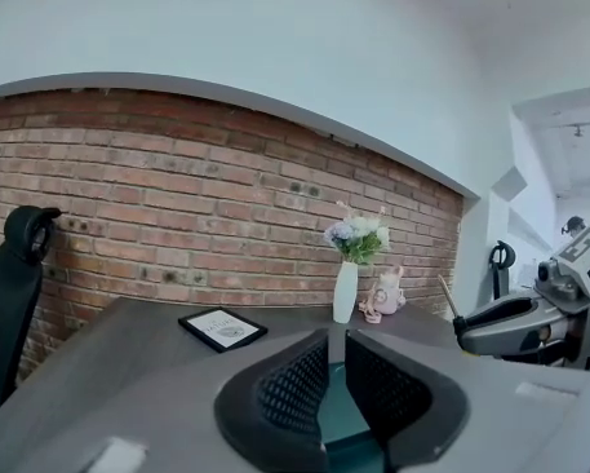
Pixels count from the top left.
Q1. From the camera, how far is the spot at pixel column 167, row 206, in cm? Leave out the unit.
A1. 58.6

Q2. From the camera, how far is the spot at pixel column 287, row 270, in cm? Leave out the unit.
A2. 70.7

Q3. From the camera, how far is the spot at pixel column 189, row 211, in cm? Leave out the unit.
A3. 60.6

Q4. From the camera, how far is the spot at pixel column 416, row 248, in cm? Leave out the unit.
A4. 88.7

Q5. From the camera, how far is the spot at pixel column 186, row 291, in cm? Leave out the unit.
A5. 61.7

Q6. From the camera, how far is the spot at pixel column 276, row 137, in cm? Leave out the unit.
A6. 65.8

